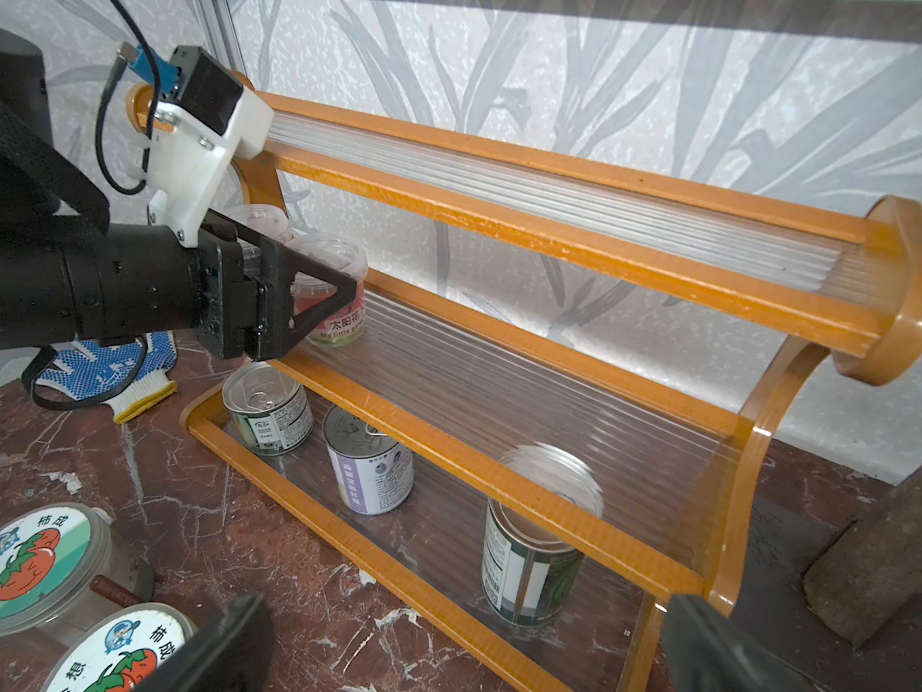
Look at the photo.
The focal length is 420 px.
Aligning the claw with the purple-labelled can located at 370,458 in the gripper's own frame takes 8.2 cm left and 12.5 cm down.
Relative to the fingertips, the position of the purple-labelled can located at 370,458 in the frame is higher.
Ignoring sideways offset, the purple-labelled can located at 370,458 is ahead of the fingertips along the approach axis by 21.6 cm.
